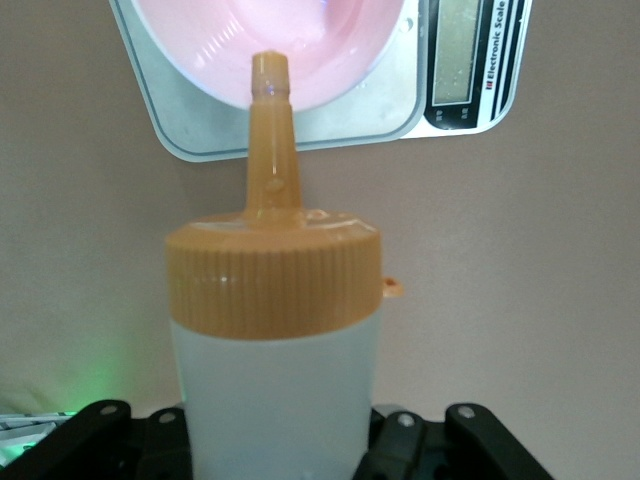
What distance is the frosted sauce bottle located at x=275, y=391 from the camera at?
That's 7.7 cm.

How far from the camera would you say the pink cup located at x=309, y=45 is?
It's 18.2 cm away.

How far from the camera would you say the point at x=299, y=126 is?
20.7 cm.

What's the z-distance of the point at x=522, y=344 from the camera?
The depth is 34.5 cm.

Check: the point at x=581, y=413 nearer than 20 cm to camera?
no

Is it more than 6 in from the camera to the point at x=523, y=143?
yes

